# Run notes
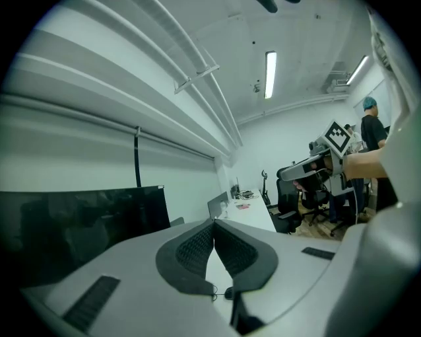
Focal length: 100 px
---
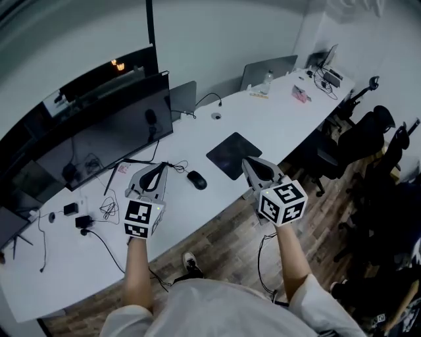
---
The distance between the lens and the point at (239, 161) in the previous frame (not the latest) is 9.7ft.
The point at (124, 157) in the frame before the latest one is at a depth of 2.1ft.
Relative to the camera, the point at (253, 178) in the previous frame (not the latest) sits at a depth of 8.9ft.
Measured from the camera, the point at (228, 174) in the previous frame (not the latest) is 8.1ft away.
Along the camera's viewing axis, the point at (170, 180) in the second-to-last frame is 3.3ft out.
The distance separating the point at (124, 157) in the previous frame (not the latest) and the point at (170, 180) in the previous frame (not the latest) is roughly 1.6ft.
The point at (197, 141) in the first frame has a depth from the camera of 4.6ft.
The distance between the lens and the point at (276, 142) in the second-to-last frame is 8.3ft.
